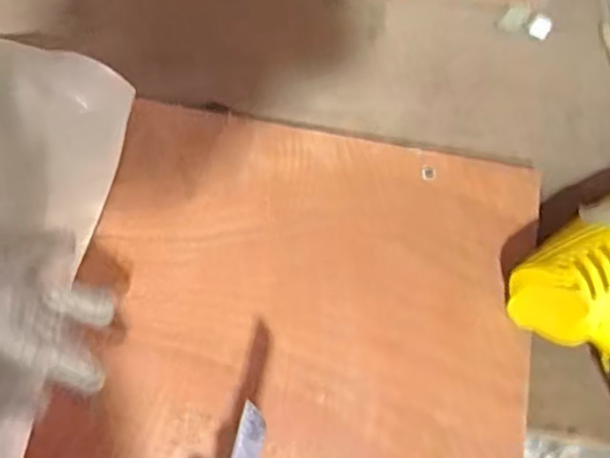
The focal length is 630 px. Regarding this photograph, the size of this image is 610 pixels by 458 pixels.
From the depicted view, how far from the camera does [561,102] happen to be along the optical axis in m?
0.637

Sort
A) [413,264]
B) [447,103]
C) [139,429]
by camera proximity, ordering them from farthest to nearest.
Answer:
[447,103], [413,264], [139,429]

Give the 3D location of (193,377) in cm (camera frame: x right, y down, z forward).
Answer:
(-9.1, 12.1, 49.8)

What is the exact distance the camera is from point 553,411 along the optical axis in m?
0.528

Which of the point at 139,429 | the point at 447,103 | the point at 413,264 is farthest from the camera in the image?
the point at 447,103

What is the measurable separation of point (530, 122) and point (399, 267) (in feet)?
0.645

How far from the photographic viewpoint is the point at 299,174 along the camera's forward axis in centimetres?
57.1

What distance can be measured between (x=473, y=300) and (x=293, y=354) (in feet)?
0.512

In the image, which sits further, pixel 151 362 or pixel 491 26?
pixel 491 26

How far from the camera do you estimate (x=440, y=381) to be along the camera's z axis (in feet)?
1.693

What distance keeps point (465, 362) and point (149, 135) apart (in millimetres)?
336

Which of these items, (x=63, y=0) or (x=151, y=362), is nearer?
(x=151, y=362)

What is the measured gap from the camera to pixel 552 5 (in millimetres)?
663

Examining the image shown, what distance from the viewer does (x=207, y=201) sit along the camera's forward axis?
55.3 centimetres

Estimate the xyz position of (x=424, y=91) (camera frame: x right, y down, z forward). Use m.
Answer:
(0.109, -0.128, 0.624)

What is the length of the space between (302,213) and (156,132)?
0.156 m

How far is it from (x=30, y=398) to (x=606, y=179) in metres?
0.515

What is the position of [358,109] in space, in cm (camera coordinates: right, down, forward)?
(4.8, -11.2, 61.5)

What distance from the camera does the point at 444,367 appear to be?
0.521 metres

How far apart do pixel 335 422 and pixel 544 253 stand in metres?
0.205

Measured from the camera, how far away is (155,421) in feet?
1.579

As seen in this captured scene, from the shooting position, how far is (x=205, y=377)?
1.636 feet

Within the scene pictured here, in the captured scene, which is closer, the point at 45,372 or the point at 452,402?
the point at 45,372
